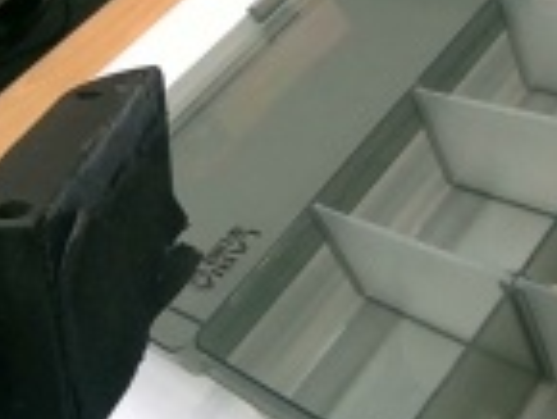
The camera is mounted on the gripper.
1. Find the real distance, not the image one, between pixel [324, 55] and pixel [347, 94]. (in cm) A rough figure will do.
3
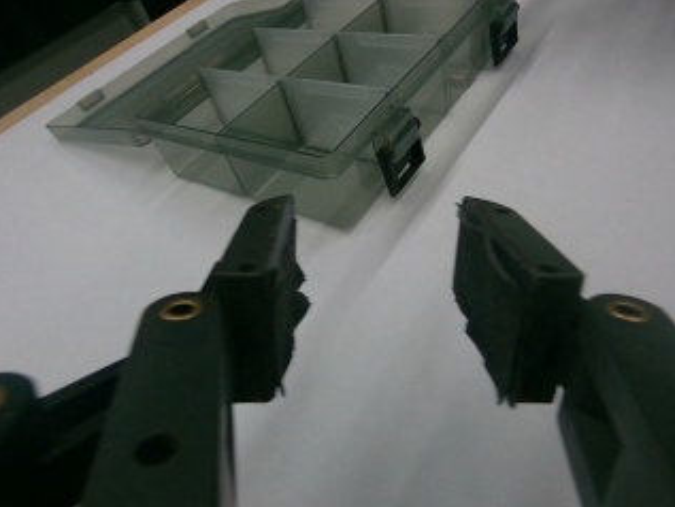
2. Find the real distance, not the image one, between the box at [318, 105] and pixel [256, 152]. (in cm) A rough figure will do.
5
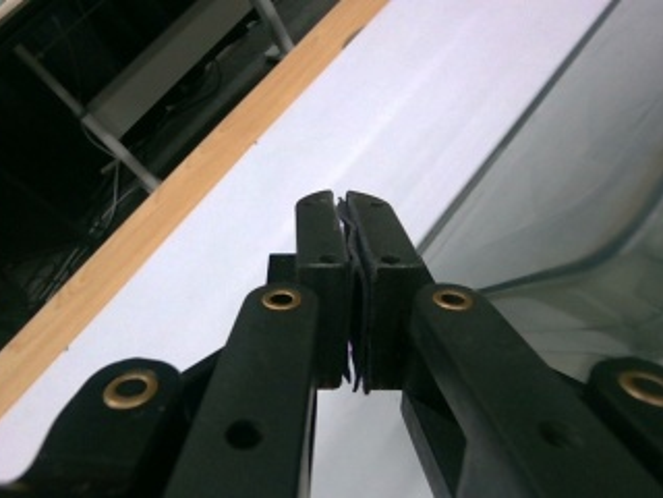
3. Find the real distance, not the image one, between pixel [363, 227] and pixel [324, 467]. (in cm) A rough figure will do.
13
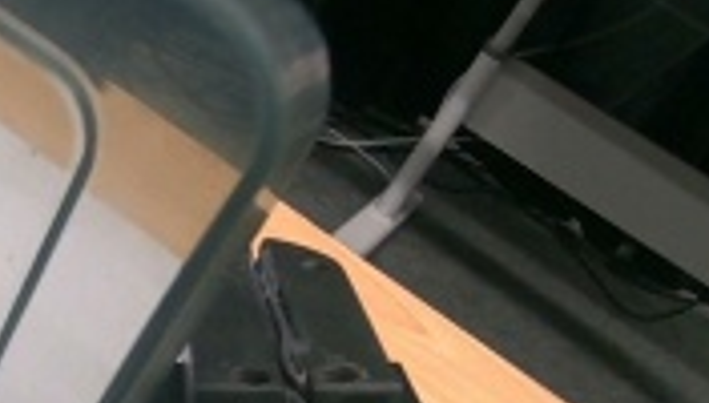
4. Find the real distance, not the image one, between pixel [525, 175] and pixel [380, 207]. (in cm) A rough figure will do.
42
